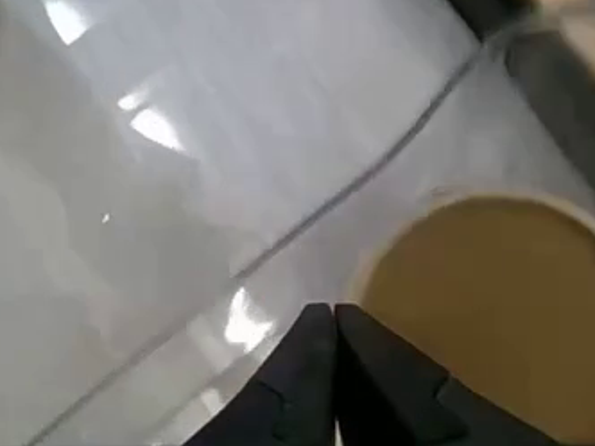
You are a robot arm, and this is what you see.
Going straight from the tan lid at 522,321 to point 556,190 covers twelve centimetres.
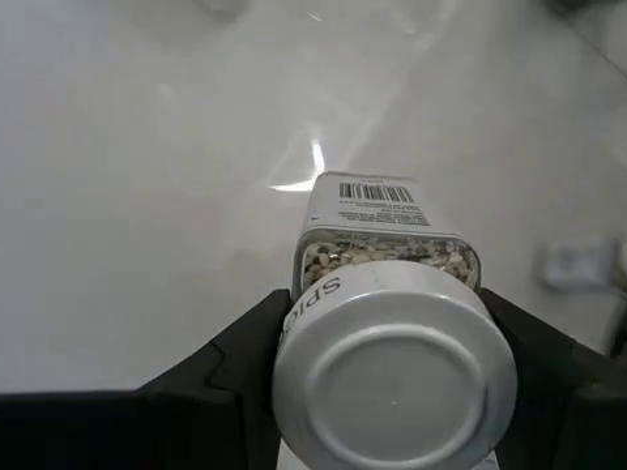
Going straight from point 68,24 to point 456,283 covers thirty-five centimetres.
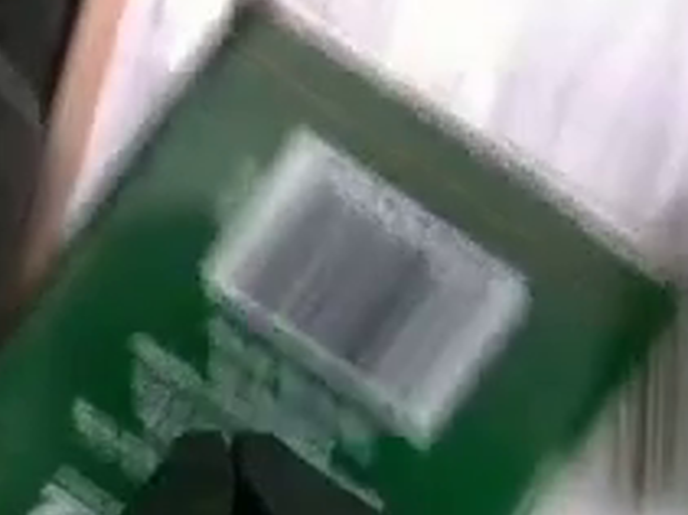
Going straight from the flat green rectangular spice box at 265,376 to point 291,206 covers two centimetres.
